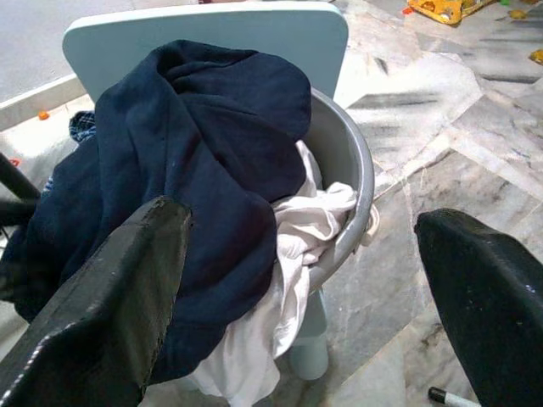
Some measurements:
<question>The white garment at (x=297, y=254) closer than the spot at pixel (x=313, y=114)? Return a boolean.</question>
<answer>True</answer>
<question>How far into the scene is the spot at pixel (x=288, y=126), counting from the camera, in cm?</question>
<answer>31.0 cm</answer>
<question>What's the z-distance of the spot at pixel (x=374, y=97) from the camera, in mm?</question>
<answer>1283 mm</answer>
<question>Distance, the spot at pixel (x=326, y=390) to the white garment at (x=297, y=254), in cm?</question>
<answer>60.4 cm</answer>
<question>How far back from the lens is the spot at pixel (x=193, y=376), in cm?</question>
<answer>28.6 cm</answer>
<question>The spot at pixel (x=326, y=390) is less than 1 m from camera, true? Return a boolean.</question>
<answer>True</answer>
